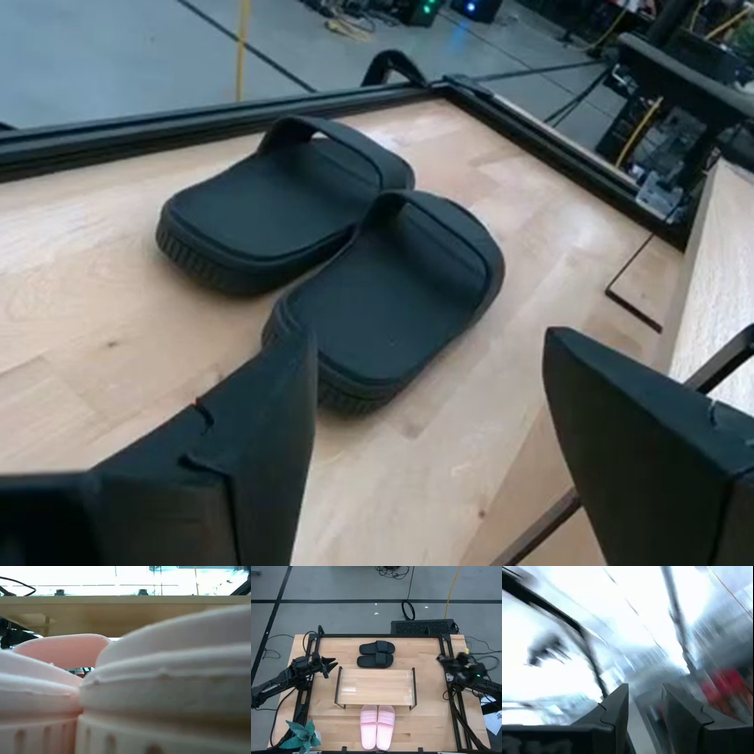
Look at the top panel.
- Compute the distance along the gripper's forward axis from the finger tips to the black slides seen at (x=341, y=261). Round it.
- About 23 cm along the axis.
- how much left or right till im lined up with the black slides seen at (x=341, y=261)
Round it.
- 3 cm to the left.
